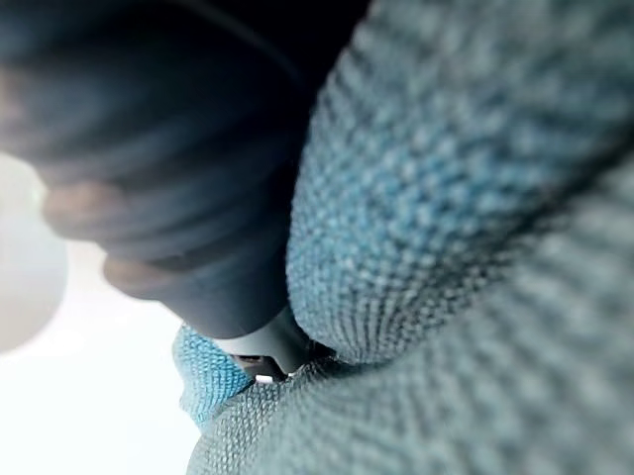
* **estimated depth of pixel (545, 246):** 38 mm.
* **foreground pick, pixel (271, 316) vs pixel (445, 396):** Pixel (445, 396).
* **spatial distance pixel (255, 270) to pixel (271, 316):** 17 mm.
